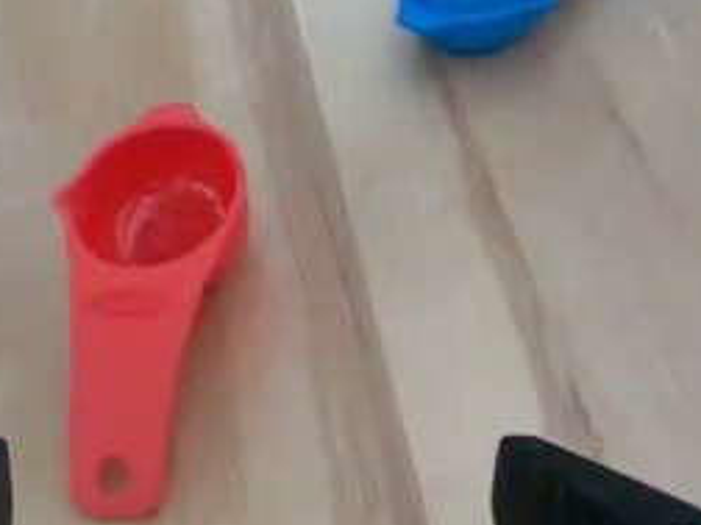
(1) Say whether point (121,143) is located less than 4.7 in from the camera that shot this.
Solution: No.
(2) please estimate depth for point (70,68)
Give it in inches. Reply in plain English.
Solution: Point (70,68) appears at a camera distance of 14.9 in.
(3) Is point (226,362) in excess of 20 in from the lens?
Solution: No.
